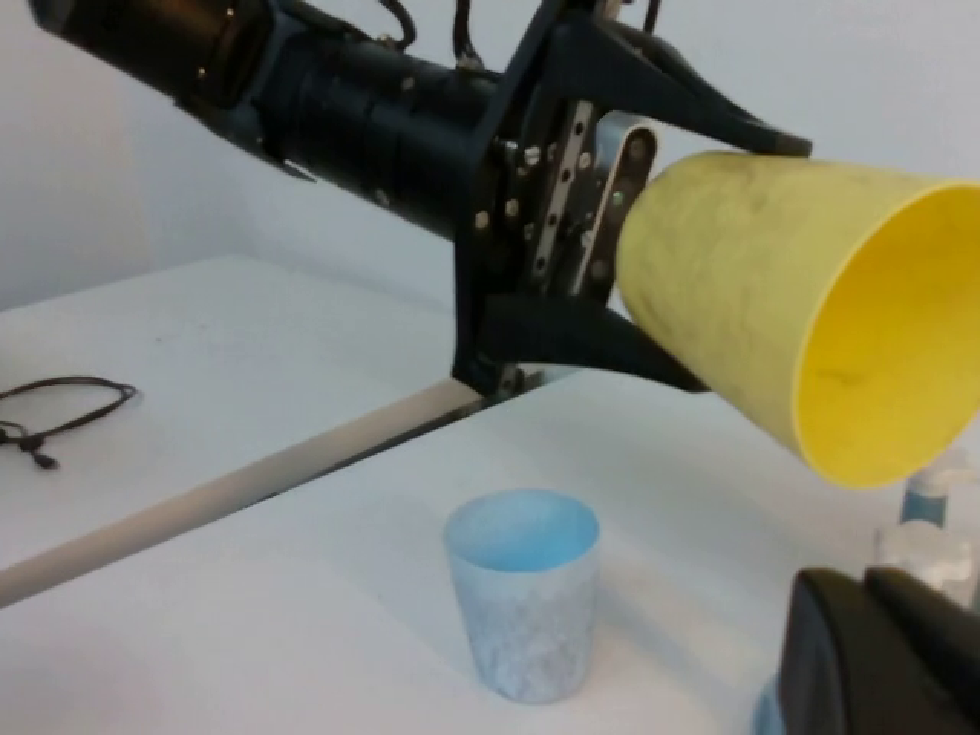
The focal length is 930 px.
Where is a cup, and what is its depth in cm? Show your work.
Position in the image: (766, 293)
Edges: (788, 447), (811, 161)
Size in the image = √((811 − 788)² + (447 − 161)²) = 287 px
True size ≈ 6.8 cm
Depth = focal length × true size ÷ size in the image = 930 × 6.8 ÷ 287 = 22.0 cm
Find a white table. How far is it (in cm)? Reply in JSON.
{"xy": [308, 599], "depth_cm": 55.0}
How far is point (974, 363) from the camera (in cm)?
22.2
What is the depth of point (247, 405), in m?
0.82
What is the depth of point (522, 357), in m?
0.30
